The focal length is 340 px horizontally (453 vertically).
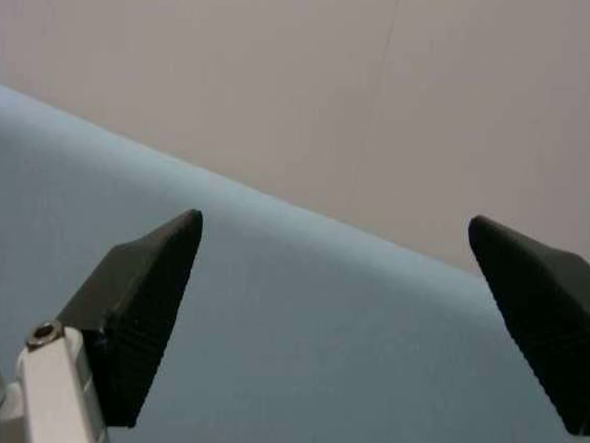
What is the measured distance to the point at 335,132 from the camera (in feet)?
2.020

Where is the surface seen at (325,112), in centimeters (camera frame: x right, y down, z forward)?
(5.6, -14.7, 61.2)

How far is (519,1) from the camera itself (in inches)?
22.68

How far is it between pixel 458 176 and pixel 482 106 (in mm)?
103

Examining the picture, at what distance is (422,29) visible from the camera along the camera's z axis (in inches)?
23.09

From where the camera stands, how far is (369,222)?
24.97 inches

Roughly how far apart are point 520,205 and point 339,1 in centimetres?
43.9

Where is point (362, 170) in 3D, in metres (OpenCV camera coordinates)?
(0.125, -0.070, 0.623)

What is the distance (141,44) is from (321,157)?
35.0cm

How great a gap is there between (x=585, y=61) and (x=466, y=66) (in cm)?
21.5

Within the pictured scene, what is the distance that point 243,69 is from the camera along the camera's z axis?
0.604m

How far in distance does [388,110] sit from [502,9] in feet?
0.762

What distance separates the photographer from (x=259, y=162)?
2.057 ft

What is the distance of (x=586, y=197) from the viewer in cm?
62.3

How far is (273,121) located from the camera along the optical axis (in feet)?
2.022

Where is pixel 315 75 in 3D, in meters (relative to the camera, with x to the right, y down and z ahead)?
(0.037, -0.195, 0.603)

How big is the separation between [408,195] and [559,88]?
1.000ft

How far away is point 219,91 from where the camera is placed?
0.610 meters
